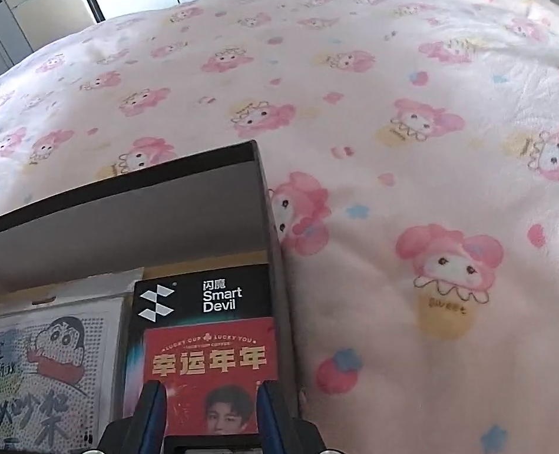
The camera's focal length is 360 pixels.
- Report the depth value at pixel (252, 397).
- That's 18.4 cm.
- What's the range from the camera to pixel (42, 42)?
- It's about 145.1 cm away.
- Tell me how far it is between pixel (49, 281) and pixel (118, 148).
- My estimate is 20.7 cm.
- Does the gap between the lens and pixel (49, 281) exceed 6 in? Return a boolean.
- True
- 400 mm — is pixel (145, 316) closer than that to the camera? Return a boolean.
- True
